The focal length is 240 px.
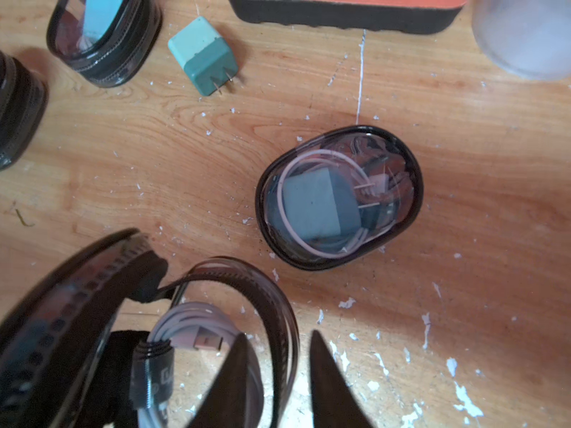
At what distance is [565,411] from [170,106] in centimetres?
34.4

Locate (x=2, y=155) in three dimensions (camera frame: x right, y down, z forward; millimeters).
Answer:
(-259, -50, 211)

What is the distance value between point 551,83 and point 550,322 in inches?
6.32

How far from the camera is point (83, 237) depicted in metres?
0.202

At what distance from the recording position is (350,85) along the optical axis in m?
0.199

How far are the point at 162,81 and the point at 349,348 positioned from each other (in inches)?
10.33

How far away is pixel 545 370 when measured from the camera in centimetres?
15.4

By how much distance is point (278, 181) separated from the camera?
154mm

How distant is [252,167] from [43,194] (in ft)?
0.643

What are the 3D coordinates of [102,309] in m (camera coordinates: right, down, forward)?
(-0.052, 0.025, 0.067)

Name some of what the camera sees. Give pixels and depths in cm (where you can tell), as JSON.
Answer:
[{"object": "open black-rimmed pouch", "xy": [56, 334], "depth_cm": 5.8}, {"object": "zipped pouch", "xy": [338, 193], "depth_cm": 15.2}, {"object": "coiled white cable", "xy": [190, 325]}]

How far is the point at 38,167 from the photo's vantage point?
0.219m

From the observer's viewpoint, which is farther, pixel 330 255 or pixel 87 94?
pixel 87 94

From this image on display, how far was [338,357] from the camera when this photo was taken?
0.167 metres

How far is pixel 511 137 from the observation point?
17.9 centimetres

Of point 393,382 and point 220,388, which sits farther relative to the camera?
point 393,382

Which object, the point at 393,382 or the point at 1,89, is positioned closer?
the point at 393,382

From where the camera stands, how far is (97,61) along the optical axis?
7.86 inches
